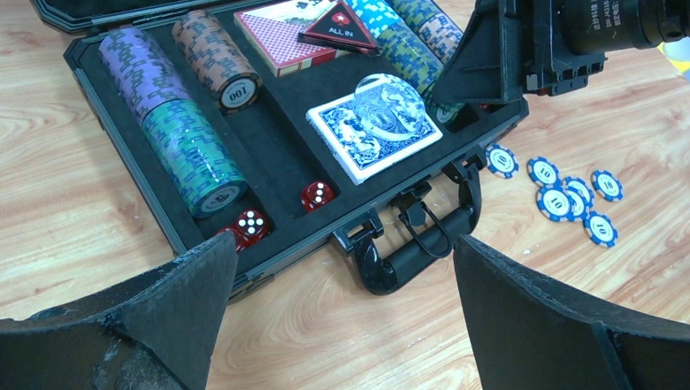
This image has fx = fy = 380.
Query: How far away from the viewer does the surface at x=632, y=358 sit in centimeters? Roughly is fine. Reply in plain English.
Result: Estimated at 6cm.
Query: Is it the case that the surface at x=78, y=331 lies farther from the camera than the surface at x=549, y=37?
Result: No.
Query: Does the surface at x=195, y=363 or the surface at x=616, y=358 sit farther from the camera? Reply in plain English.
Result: Looks like the surface at x=195, y=363.
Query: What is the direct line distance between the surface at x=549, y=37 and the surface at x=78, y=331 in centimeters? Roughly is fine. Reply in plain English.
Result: 25cm
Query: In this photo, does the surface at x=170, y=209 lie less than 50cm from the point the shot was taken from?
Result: Yes.
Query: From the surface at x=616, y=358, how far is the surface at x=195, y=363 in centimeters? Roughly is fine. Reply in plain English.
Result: approx 10cm
